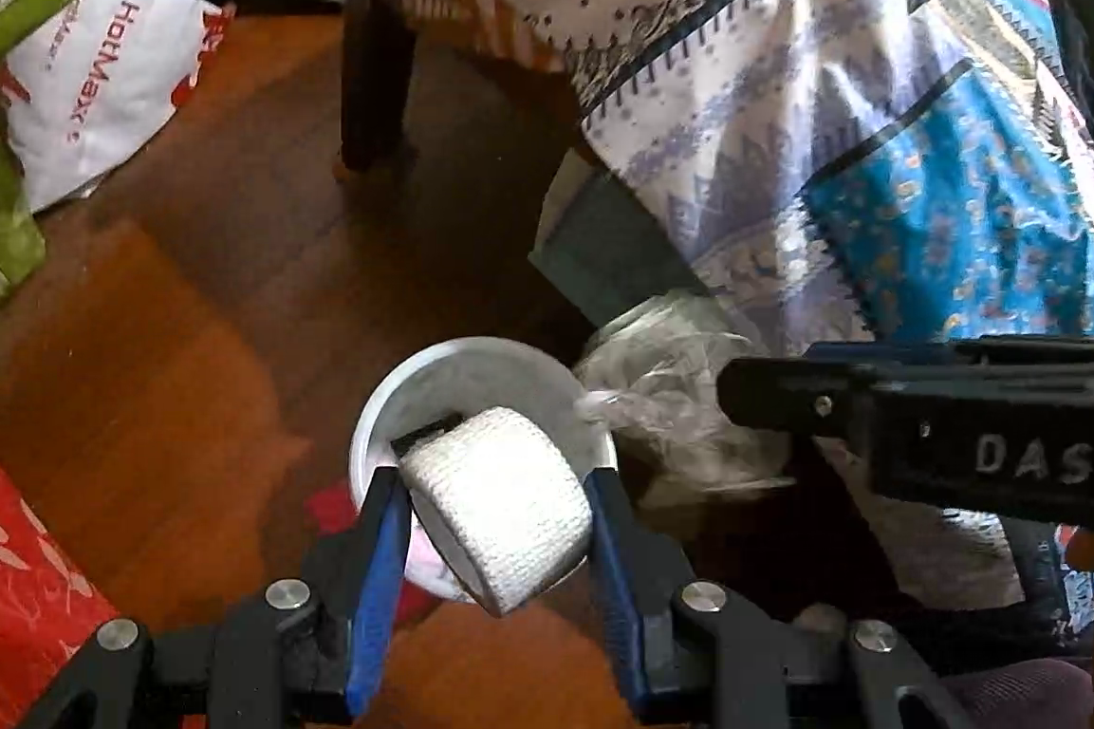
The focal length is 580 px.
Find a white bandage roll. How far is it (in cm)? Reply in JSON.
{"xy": [499, 500], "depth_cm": 9.6}
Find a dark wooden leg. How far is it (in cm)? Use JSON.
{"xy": [379, 42], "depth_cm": 45.4}
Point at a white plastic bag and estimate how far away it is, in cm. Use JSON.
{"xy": [88, 89], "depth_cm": 47.8}
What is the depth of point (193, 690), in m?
0.062
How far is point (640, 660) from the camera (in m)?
0.069
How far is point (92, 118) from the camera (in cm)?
50.3
